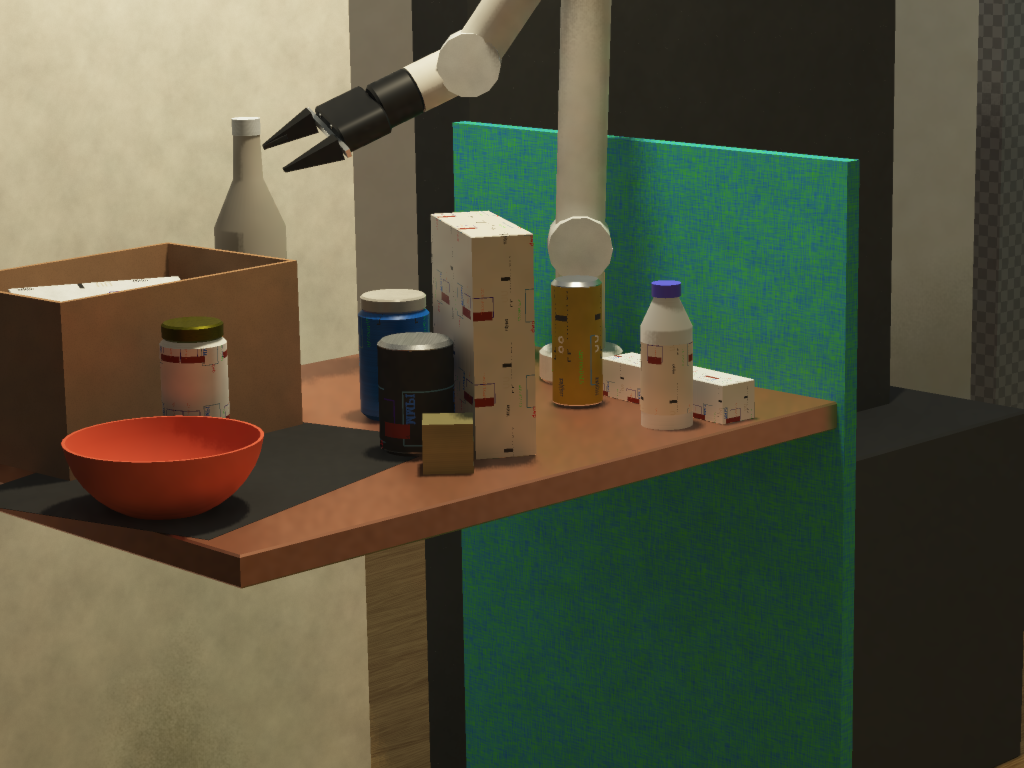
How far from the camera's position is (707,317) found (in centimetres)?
277.4

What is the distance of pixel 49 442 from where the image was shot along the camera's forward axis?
2.39 metres

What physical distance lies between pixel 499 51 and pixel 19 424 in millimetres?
700

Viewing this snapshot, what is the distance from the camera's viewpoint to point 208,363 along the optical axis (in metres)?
2.36

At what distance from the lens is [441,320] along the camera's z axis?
2531 mm

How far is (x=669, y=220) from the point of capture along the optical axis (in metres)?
2.79

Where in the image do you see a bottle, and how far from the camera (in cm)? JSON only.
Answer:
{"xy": [666, 360], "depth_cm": 253.2}

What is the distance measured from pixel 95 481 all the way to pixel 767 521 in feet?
2.79

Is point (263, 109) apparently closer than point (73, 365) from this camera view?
No

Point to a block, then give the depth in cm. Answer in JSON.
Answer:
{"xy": [447, 443], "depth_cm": 237.9}

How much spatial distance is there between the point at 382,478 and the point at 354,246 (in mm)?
888

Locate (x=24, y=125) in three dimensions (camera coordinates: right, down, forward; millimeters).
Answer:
(-549, -291, 2850)

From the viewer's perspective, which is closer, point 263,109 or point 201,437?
point 201,437

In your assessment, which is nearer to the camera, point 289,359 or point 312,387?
point 289,359

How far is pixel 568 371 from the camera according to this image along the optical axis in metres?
2.64

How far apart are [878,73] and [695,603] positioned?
129.6 centimetres

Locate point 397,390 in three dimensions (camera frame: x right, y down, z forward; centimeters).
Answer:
(-11.0, 0.6, 243.8)

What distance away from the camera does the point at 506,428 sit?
2437mm

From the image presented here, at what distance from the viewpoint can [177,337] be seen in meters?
2.36
